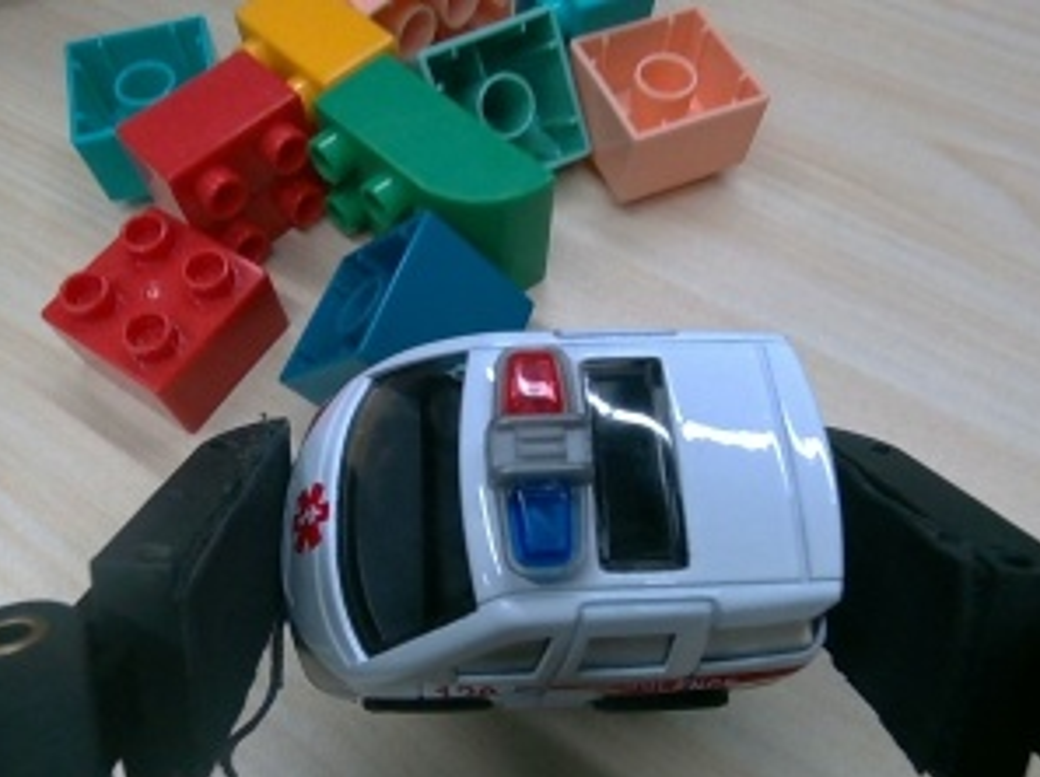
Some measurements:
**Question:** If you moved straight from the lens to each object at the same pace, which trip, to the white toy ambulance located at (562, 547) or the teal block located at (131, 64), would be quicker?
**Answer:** The white toy ambulance.

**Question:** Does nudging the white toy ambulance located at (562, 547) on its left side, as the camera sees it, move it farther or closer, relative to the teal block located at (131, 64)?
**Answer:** Farther.

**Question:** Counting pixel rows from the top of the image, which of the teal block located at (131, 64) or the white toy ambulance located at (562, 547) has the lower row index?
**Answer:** The teal block.

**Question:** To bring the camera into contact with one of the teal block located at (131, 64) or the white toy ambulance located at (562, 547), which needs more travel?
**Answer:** The teal block.

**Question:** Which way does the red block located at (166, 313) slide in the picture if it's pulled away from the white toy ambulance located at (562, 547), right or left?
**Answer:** Left.

